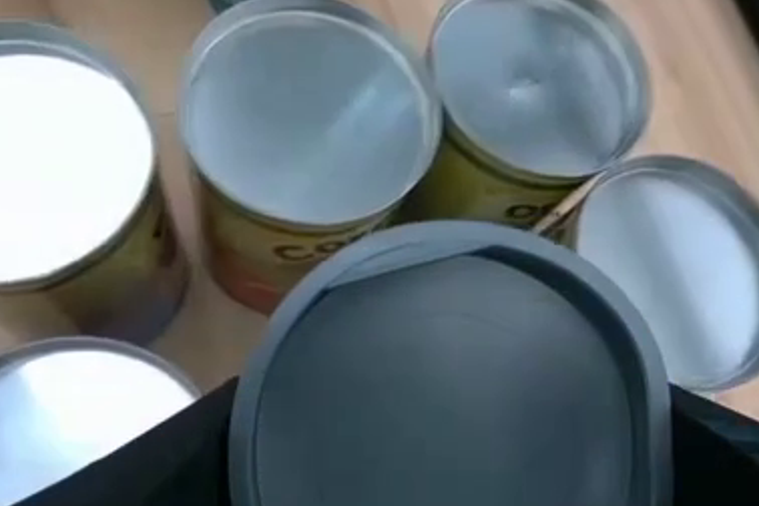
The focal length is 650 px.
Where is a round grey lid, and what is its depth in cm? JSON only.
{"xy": [448, 452], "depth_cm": 9.5}
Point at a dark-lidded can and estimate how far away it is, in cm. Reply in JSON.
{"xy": [539, 67], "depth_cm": 18.6}
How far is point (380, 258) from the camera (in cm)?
9.4
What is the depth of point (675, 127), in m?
0.375
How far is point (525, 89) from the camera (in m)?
0.183
